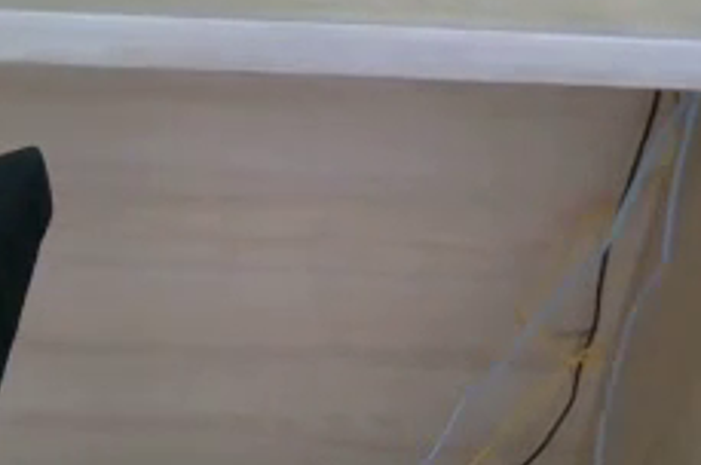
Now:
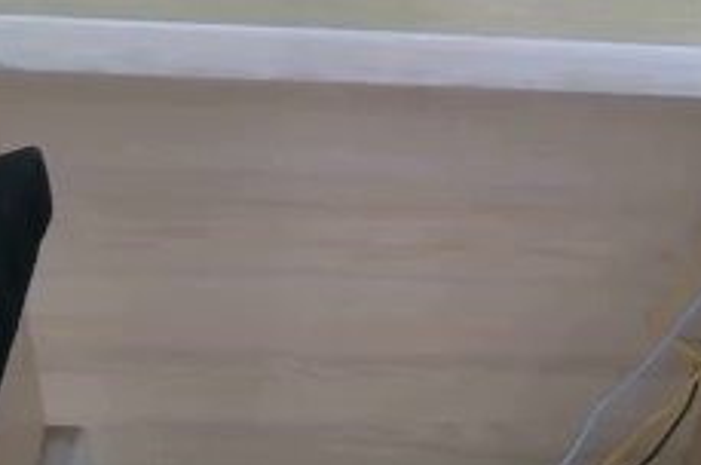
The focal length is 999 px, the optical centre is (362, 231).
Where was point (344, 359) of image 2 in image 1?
[219, 350]
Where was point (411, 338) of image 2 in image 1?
[285, 329]
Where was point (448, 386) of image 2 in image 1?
[328, 379]
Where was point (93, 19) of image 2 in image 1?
out of view
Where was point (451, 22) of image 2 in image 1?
out of view
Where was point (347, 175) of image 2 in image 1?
[200, 165]
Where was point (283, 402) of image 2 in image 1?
[163, 393]
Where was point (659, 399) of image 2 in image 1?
[541, 393]
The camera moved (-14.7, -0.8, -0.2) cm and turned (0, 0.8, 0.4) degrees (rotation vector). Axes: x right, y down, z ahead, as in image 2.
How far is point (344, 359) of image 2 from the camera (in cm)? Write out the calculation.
Match in image 1: (219, 350)
Lens distortion: small
Corrected for the turn = (219, 350) rotated by (0, -0.8, -0.4) degrees = (206, 351)
Shift in x = 206 - 344 = -138 px
Pixels from centre = 206 - 362 = -156 px
Depth = (focal length * move right - pixels from centre * move ahead) / shift = (999 * (-14.7) - (-156) * (-0.2)) / (-138) = (-14685.3 - 31.2) / (-138) = -14716.5 / (-138) = 106.6 cm
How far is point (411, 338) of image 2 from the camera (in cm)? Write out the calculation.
Match in image 1: (285, 329)
Lens distortion: small
Corrected for the turn = (285, 329) rotated by (0, -0.8, -0.4) degrees = (272, 330)
Shift in x = 272 - 411 = -139 px
Pixels from centre = 272 - 362 = -90 px
Depth = (focal length * move right - pixels from centre * move ahead) / shift = (999 * (-14.7) - (-90) * (-0.2)) / (-139) = (-14685.3 - 18) / (-139) = -14703.3 / (-139) = 105.8 cm
